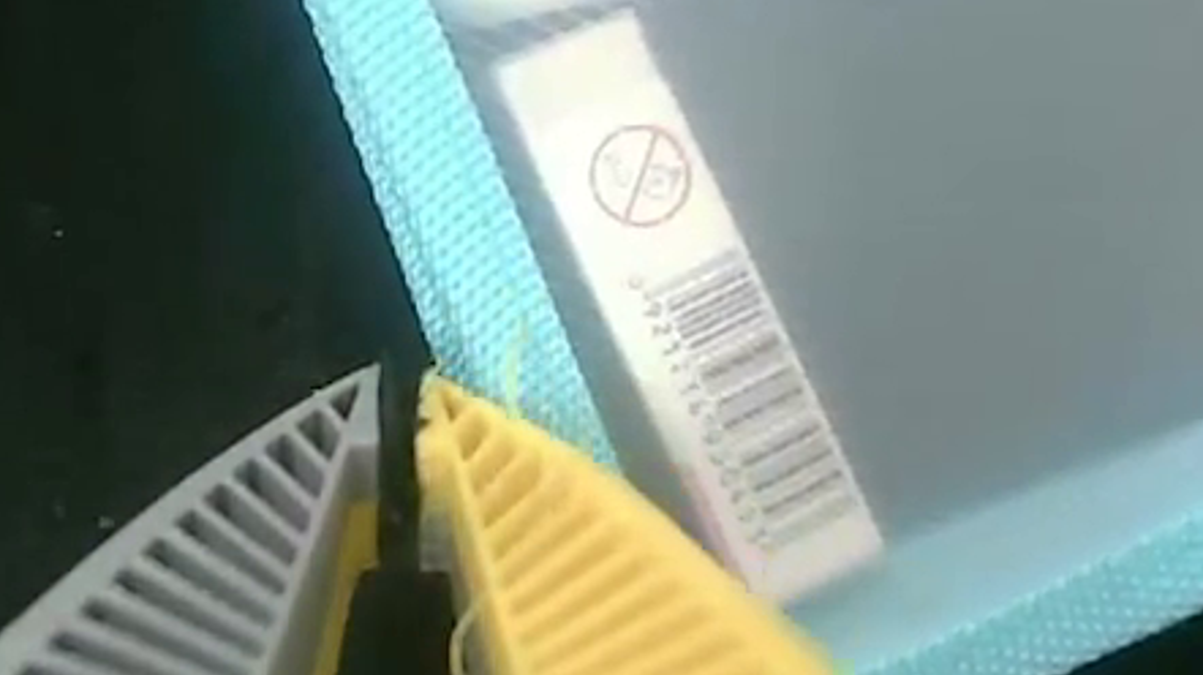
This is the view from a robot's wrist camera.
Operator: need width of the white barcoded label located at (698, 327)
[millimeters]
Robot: Looks like 19 mm.
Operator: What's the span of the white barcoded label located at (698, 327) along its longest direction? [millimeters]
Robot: Somewhere around 72 mm.
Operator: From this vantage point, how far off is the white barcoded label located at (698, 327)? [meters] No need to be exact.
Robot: Somewhere near 0.15 m.
